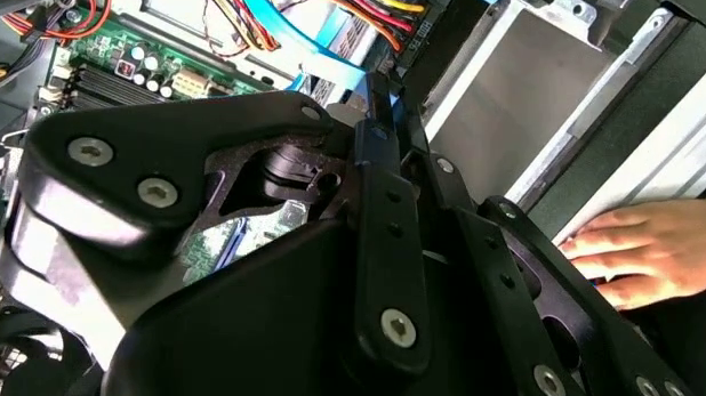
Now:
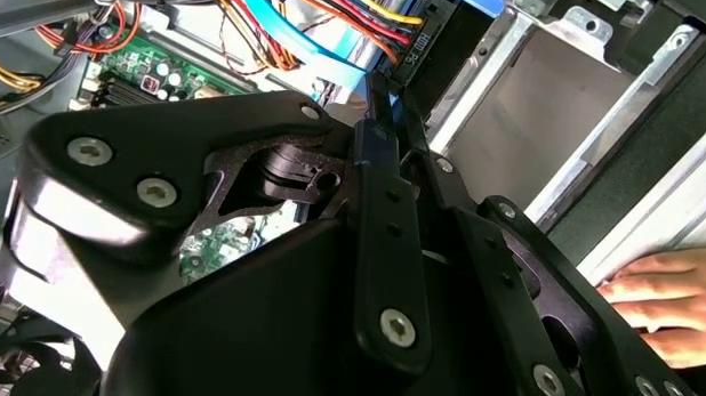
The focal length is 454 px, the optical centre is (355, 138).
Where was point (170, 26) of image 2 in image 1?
[143, 8]
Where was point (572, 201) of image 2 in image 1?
[560, 171]
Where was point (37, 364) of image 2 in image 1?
[24, 358]
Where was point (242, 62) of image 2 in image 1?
[221, 43]
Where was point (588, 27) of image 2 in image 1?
[575, 11]
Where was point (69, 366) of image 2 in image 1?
[57, 357]
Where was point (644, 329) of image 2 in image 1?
[603, 278]
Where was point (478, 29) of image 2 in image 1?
[474, 14]
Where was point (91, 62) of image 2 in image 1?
[60, 47]
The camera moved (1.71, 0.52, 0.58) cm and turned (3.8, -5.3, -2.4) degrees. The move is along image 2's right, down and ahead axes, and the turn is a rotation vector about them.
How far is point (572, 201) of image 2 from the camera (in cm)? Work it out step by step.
Same point in image 1: (560, 171)
Lens distortion: small
With the camera's turn undone = (560, 171) rotated by (-3.8, 5.3, 2.4) degrees = (612, 214)
Shift in x = 612 - 572 = 40 px
Pixels from centre = 612 - 355 = 257 px
Depth = (focal length × move right - pixels from centre × move ahead) / shift = (454 × 1.71 - 257 × 0.58) / 40 = (776.34 - 149.06) / 40 = 627.28 / 40 = 15.7 cm
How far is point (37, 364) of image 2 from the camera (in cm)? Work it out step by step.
Same point in image 1: (24, 358)
Lens distortion: small
With the camera's turn undone = (24, 358) rotated by (-3.8, 5.3, 2.4) degrees = (66, 368)
Shift in x = 66 - 37 = 29 px
Pixels from centre = 66 - 355 = -289 px
Depth = (focal length × move right - pixels from centre × move ahead) / shift = (454 × 1.71 - (-289) × 0.58) / 29 = (776.34 - (-167.62)) / 29 = 943.96 / 29 = 32.6 cm
